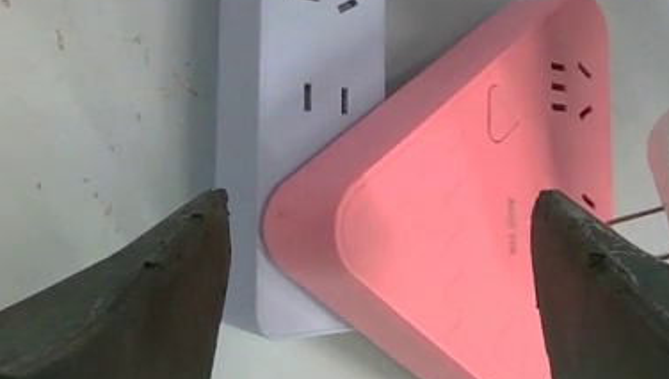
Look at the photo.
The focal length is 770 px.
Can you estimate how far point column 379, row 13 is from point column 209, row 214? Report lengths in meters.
0.111m
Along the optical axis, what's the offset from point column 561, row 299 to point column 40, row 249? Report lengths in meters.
0.096m
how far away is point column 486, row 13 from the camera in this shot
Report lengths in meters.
0.265m
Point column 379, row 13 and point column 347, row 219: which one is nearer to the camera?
point column 347, row 219
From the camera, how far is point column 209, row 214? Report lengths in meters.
0.137m
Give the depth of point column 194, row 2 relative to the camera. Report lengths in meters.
0.235m
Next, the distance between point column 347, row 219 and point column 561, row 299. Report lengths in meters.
0.067m
